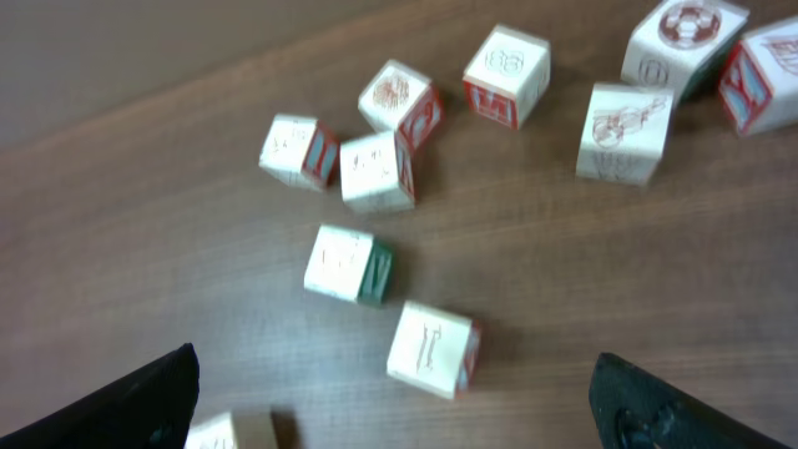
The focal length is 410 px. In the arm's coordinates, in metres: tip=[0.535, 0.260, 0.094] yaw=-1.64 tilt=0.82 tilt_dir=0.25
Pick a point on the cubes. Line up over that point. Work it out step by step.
Cubes: pixel (430, 349)
Where the gripper would land: (455, 369)
Error right in the image ≈ -0.010 m
Error up in the image ≈ 0.007 m
Image right, in the arm's axes = (cos(yaw), sin(yaw)) = (cos(-1.64), sin(-1.64)) = (-0.069, -0.998)
Image up, in the arm's axes = (-sin(yaw), cos(yaw)) = (0.998, -0.069)
Move = error right × image right + error up × image up = -0.010 × (-0.069, -0.998) + 0.007 × (0.998, -0.069) = (0.008, 0.009) m
New position = tip + move = (0.535, 0.260) + (0.008, 0.009) = (0.543, 0.269) m
Length of the move = √(0.008² + 0.009²) = 0.012 m
Lined up already (within 0.02 m)? 0.012 < 0.02, so yes
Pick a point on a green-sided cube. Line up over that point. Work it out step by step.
Green-sided cube: pixel (347, 265)
Where the gripper would land: (455, 369)
Error right in the image ≈ -0.048 m
Error up in the image ≈ 0.046 m
Image right, in the arm's axes = (cos(yaw), sin(yaw)) = (cos(-1.64), sin(-1.64)) = (-0.069, -0.998)
Image up, in the arm's axes = (-sin(yaw), cos(yaw)) = (0.998, -0.069)
Move = error right × image right + error up × image up = -0.048 × (-0.069, -0.998) + 0.046 × (0.998, -0.069) = (0.049, 0.045) m
New position = tip + move = (0.535, 0.260) + (0.049, 0.045) = (0.584, 0.305) m
Length of the move = √(0.049² + 0.045²) = 0.067 m
Lined up already (within 0.02 m)? 0.067 ≥ 0.02, so no
